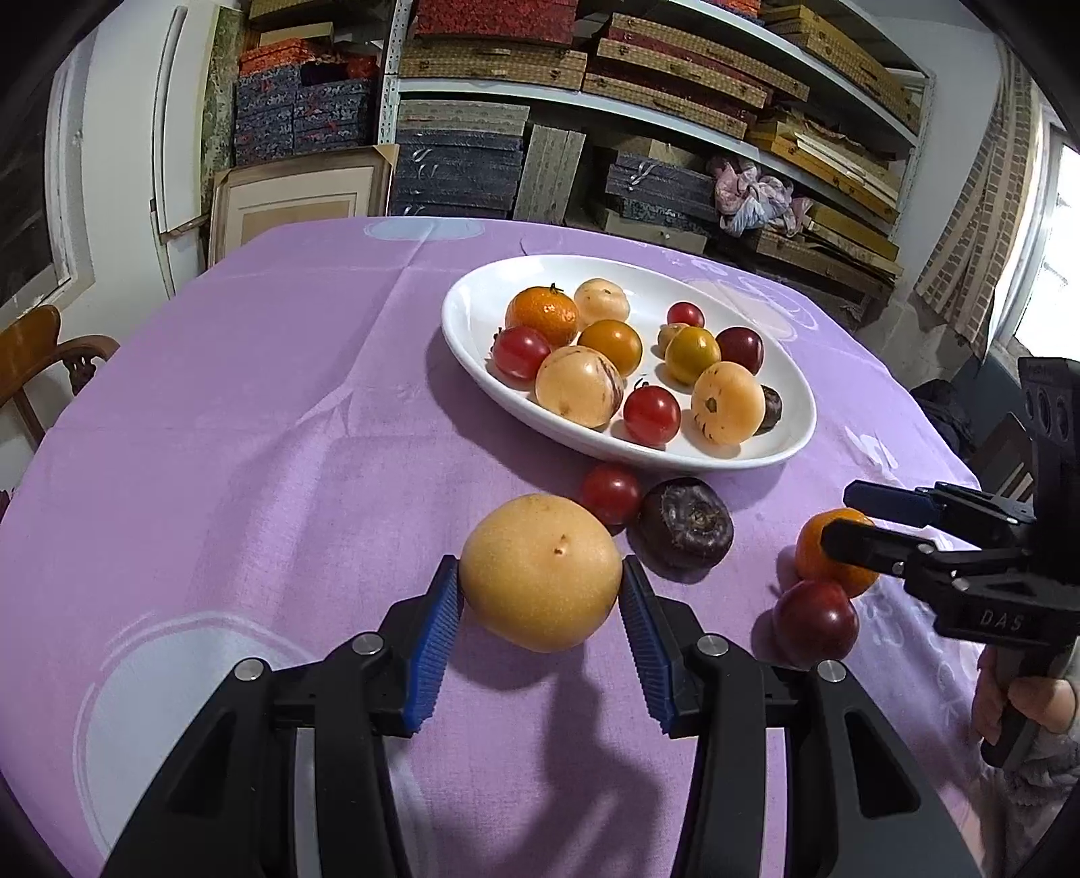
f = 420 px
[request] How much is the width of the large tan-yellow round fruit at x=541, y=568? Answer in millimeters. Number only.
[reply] 44
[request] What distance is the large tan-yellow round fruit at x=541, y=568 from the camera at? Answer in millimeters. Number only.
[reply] 104
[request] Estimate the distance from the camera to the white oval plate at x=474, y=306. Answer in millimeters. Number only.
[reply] 264
